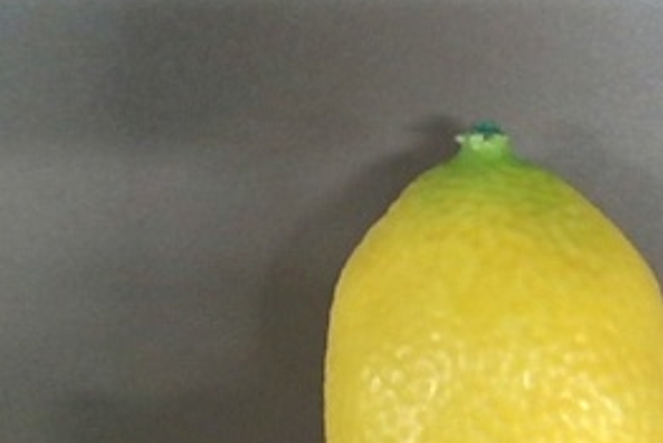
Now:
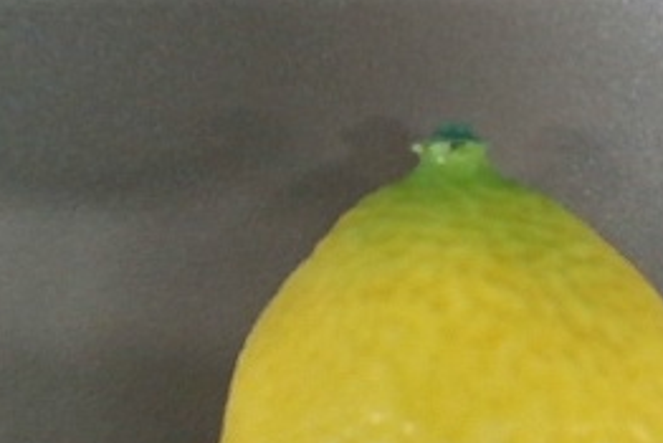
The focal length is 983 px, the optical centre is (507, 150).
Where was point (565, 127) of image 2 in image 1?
[565, 120]
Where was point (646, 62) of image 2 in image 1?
[625, 72]
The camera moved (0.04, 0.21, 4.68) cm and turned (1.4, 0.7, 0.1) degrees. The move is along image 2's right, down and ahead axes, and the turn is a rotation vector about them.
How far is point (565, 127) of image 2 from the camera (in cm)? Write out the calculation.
In image 1: (565, 120)
Lens distortion: small
With the camera's turn undone = (565, 120) rotated by (-1.4, -0.7, -0.1) degrees = (553, 144)
Disparity in y = 144 − 127 = 17 px
Pixels from centre = 144 − 150 = -6 px
Depth = (focal length × move down − pixels from centre × move ahead) ÷ disparity = (983 × 0.21 − (-6) × 4.68) ÷ 17 = (206.43 − (-28.08)) ÷ 17 = 234.51 ÷ 17 = 13.8 cm
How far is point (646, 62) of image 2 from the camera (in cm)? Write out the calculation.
In image 1: (625, 72)
Lens distortion: small
With the camera's turn undone = (625, 72) rotated by (-1.4, -0.7, -0.1) degrees = (613, 96)
Disparity in y = 96 − 62 = 34 px
Pixels from centre = 96 − 150 = -54 px
Depth = (focal length × move down − pixels from centre × move ahead) ÷ disparity = (983 × 0.21 − (-54) × 4.68) ÷ 34 = (206.43 − (-252.72)) ÷ 34 = 459.15 ÷ 34 = 13.5 cm
